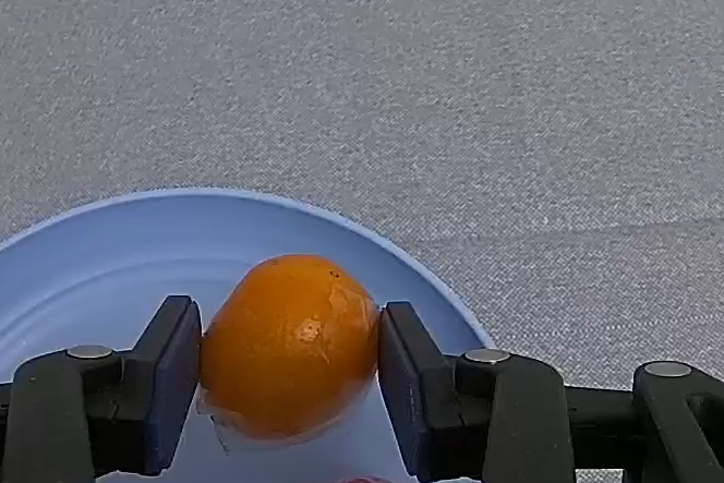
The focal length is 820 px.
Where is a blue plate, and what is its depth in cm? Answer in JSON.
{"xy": [88, 275], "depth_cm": 25.2}
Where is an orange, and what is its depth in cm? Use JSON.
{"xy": [288, 349], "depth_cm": 13.5}
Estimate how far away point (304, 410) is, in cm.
13.6
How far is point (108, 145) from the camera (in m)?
0.302
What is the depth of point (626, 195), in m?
0.256
